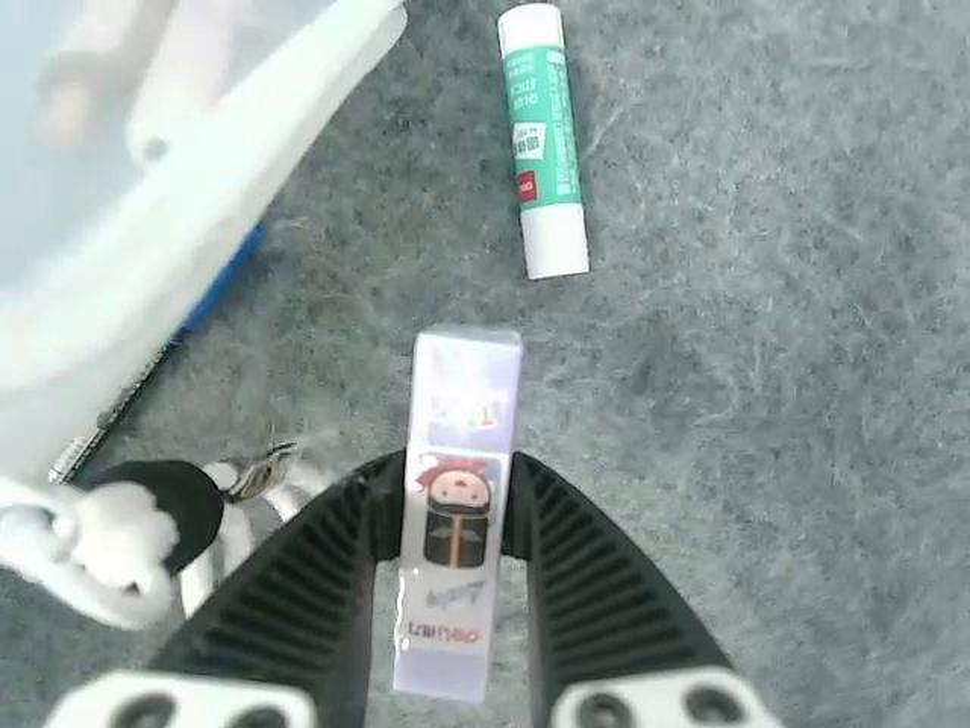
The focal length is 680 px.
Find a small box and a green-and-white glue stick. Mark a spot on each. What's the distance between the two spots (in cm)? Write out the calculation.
Small box: pixel (464, 442), depth ≈ 11.7 cm
Green-and-white glue stick: pixel (541, 143), depth ≈ 21.6 cm
Difference in the image plane ≈ 8.5 cm
Depth difference = 21.6 - 11.7 = 9.9 cm
Straight-line distance = √(difference in the image plane² + depth difference²) = √(8.5² + 9.9²) = 13.0 cm
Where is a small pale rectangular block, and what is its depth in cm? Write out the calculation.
Pixel: (467, 379)
Edge pixels: (403, 508), (501, 517)
Size in pixels = √((501 - 403)² + (517 - 508)²) = 98 px
Physical size ≈ 1.7 cm
Depth = focal length × physical size / size in pixels = 680 × 1.7 / 98 = 11.8 cm
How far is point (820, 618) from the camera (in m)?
0.25
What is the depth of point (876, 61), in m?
0.23
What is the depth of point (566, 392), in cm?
23.5
